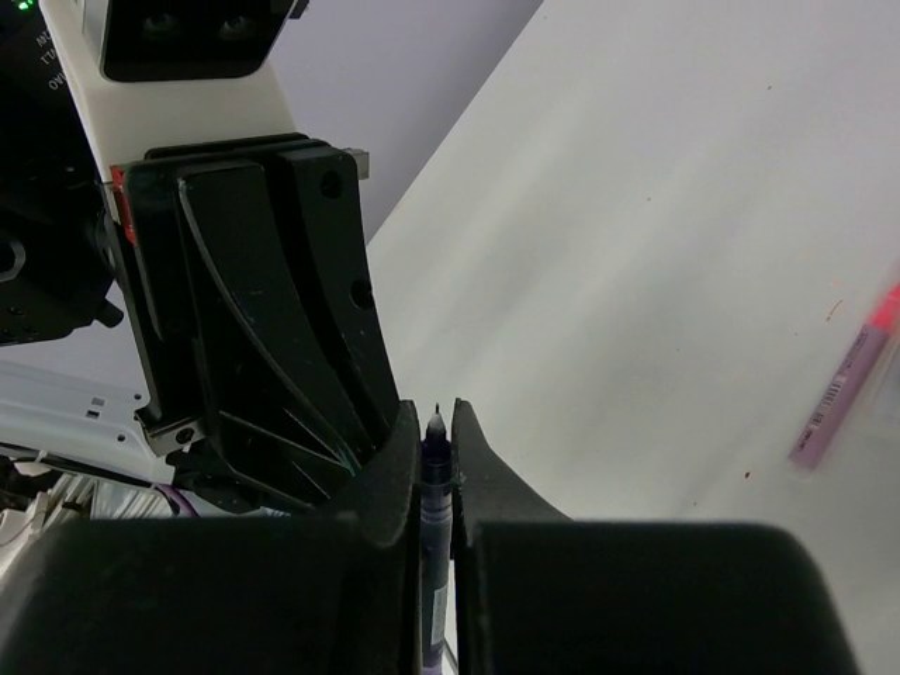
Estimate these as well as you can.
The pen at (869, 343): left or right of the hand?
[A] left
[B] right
B
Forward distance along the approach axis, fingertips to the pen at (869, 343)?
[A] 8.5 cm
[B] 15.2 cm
A
